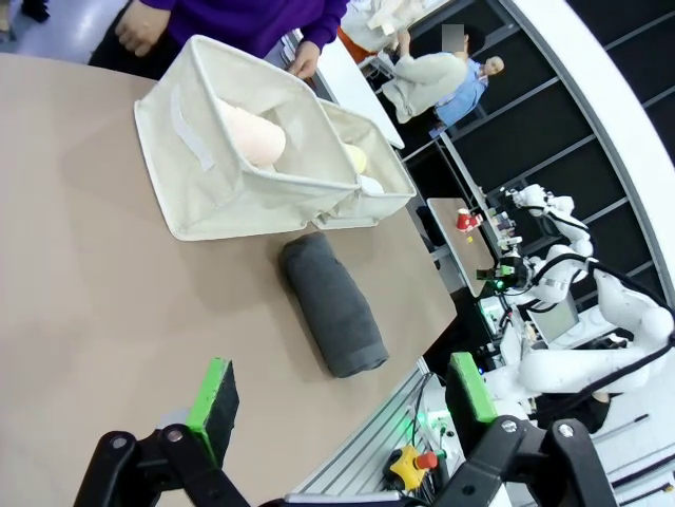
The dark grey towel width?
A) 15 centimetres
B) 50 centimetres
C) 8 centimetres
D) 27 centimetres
C
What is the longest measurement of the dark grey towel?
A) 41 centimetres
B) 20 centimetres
B
